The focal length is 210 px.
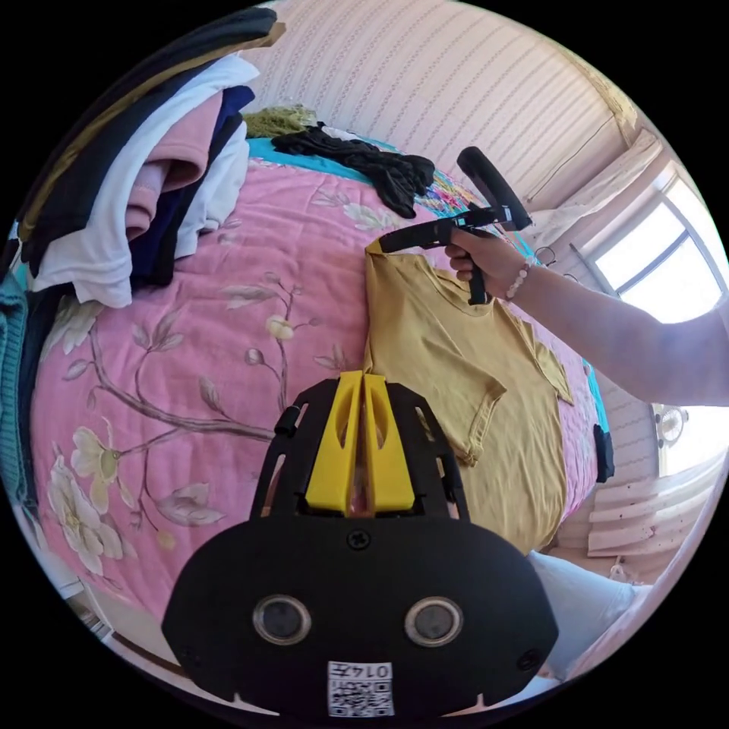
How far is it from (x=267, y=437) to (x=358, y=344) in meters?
0.152

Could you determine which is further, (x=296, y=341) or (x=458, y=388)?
(x=458, y=388)

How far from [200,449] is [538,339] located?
848 millimetres

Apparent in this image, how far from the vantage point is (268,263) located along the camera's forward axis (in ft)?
0.839

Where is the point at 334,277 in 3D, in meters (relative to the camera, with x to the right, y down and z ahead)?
(-0.050, -0.139, 0.296)

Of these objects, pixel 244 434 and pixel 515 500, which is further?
pixel 515 500

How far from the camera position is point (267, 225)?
28.6 cm

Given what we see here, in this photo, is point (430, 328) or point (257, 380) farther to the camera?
point (430, 328)

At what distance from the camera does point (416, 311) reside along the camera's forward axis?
0.337 meters

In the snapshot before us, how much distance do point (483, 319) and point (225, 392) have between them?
511 mm

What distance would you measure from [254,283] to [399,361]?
0.216 meters

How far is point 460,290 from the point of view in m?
0.451

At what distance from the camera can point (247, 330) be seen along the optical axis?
0.208 m

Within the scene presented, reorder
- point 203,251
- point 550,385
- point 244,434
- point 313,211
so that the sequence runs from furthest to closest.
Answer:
1. point 550,385
2. point 313,211
3. point 203,251
4. point 244,434

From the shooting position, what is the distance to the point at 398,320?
310 mm

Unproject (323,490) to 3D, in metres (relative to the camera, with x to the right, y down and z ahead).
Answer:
(-0.015, 0.039, 0.062)

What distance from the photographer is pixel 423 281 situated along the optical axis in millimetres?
386

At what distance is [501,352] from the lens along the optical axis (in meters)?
0.424

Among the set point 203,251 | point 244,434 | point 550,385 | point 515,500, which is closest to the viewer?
point 244,434

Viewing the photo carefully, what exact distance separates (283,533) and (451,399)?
29.6cm

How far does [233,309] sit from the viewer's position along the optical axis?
211 millimetres

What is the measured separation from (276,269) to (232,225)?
0.142 metres

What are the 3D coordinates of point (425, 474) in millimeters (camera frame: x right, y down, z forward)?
(20, 36, 68)
